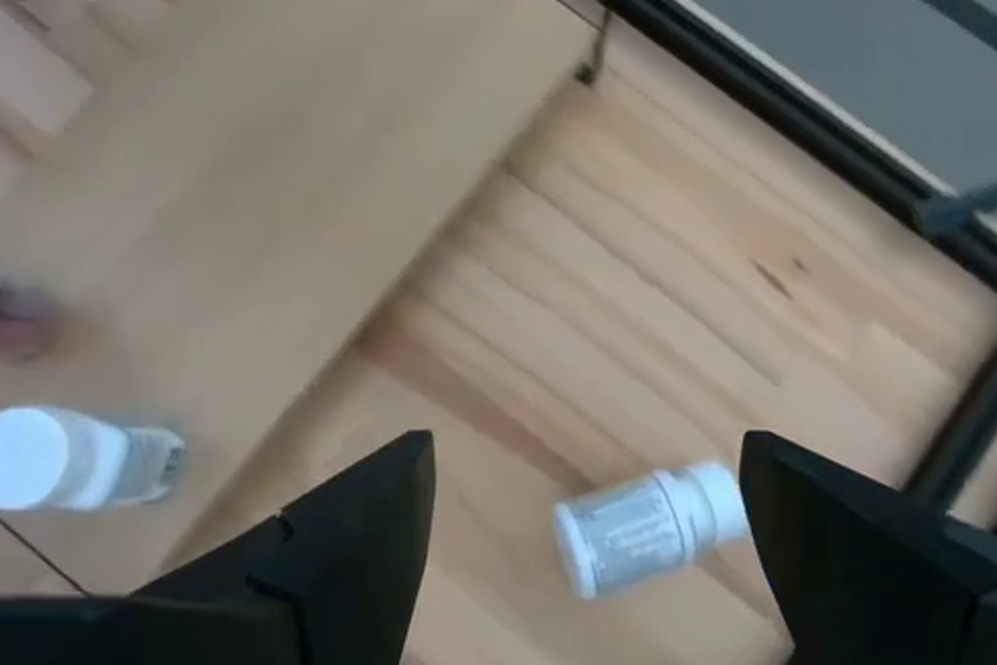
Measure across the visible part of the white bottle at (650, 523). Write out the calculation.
Real size ~ 4.9 cm
Edge pixels: (636, 479), (667, 572)
Size in the image = sqrt((667 - 636)**2 + (572 - 479)**2) = 98 px
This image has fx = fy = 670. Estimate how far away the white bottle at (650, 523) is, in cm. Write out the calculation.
Depth = focal length * real size / size in the image = 670 * 4.9 / 98 = 33.5 cm
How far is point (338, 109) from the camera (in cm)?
37.1
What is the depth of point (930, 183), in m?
0.41
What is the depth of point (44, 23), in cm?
42.3
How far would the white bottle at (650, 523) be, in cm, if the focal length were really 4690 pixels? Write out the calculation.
Depth = focal length * real size / size in the image = 4690 * 4.9 / 98 = 234.5 cm
